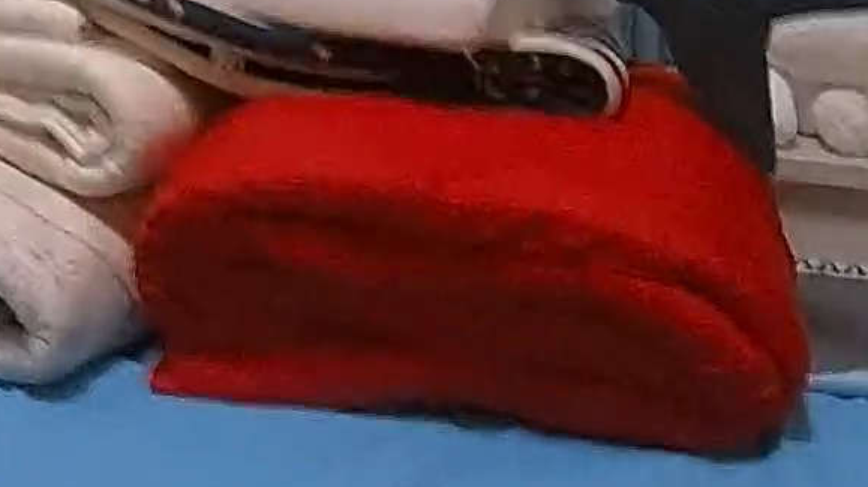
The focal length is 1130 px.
Input: Guess how far the white blanket located at [9, 72] is from the lens. (in cm) Round it. Write numbers in words.
Output: One hundred centimetres
Input: Guess how far the red blanket located at [583, 276] is from the lens. (in cm) Round it. Write numbers in words.
Output: Eighty-five centimetres
Input: How wide must the gripper open to fit around the red blanket located at [583, 276] (cm)? Round it. Write numbers in words.
Output: Twenty-five centimetres
Input: How long do you think the red blanket located at [583, 276] is (cm)? Round it. Write numbers in words.
Output: Fifty-four centimetres
